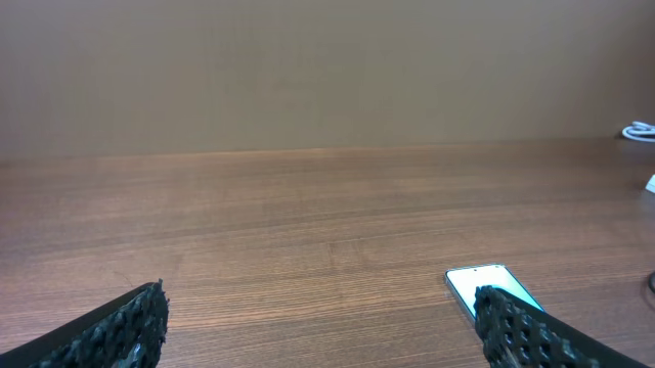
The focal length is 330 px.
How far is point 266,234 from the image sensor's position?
404 millimetres

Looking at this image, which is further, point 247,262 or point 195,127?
point 195,127

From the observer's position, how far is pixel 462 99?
64.4 cm

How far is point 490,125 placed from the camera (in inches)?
26.91

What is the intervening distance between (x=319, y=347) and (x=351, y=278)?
84mm

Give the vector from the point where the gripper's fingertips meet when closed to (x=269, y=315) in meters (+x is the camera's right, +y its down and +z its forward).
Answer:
(-0.052, 0.085, 0.205)

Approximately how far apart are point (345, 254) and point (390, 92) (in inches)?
14.05

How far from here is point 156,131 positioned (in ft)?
1.889

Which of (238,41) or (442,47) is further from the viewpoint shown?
(442,47)

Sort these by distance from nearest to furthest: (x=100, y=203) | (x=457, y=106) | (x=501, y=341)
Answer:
(x=501, y=341) → (x=100, y=203) → (x=457, y=106)

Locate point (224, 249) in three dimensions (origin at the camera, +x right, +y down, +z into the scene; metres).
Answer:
(-0.118, 0.074, 0.377)

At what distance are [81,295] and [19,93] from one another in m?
0.402

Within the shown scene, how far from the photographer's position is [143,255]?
0.364m

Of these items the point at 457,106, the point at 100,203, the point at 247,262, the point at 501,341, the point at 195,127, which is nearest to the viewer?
the point at 501,341

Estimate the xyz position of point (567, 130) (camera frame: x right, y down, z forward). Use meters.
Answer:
(0.527, -0.121, 0.724)

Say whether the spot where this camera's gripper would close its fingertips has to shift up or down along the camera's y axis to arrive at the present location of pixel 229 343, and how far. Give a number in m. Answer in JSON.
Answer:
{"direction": "down", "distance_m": 0.098}

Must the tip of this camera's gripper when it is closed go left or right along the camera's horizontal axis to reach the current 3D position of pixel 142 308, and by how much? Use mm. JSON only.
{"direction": "left", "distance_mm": 46}

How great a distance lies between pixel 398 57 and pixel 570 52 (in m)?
0.349

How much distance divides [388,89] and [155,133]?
423mm

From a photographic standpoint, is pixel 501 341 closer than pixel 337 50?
Yes

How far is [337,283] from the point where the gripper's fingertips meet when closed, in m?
0.250

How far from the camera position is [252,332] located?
0.284m

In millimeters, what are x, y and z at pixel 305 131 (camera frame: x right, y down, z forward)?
(-42, -101, 622)

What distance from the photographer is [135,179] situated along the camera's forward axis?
0.510 meters

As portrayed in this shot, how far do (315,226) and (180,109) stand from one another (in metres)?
0.331

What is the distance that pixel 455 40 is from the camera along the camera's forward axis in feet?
1.920

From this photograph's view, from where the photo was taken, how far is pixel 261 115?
0.593 meters
